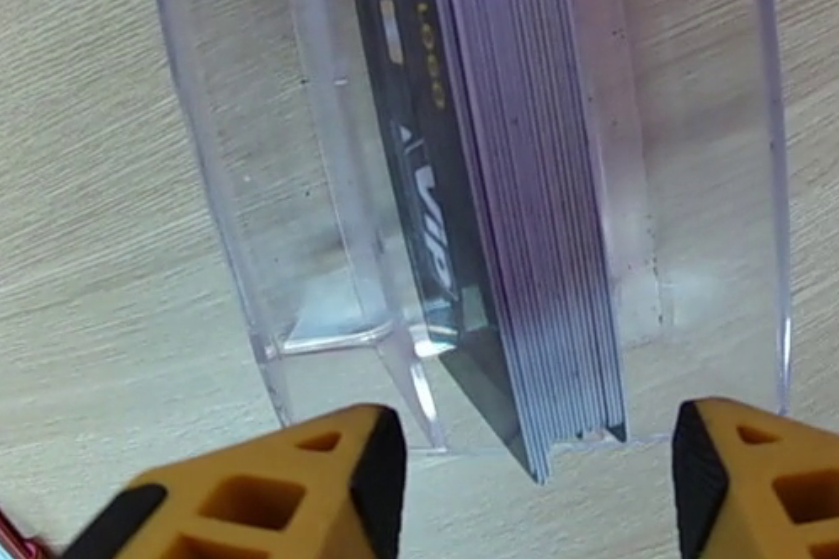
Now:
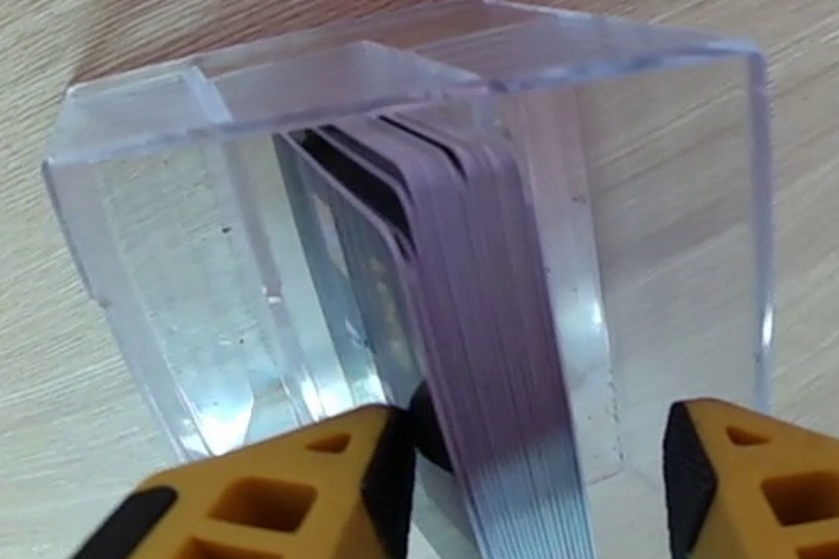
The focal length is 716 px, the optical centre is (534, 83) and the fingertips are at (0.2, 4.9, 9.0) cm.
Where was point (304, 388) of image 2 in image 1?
[362, 246]
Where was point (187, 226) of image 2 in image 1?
[278, 80]
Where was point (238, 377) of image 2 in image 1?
[300, 236]
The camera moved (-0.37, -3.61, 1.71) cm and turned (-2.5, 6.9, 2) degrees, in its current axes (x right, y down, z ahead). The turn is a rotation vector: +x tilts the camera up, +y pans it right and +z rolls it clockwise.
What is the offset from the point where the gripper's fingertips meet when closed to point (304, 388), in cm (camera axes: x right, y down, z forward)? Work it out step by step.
Match in image 1: (362, 246)
Lens distortion: too large to triangulate
Depth ~ 13.8 cm
Right of the camera ~ -5.0 cm
Down from the camera ~ 6.6 cm
Offset = (right, down, depth) - fingertips = (-5.0, 6.6, 13.8) - (0.2, 4.9, 9.0) = (-5.2, 1.7, 4.8) cm
Would the fingertips close on that exact spot? no
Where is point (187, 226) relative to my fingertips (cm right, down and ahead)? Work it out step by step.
Match in image 1: (278, 80)
Lens distortion: too large to triangulate
Depth ~ 12.8 cm
Right of the camera ~ -7.0 cm
Down from the camera ~ 2.9 cm
Offset = (right, down, depth) - fingertips = (-7.0, 2.9, 12.8) - (0.2, 4.9, 9.0) = (-7.2, -2.0, 3.8) cm
Would the fingertips close on that exact spot? no
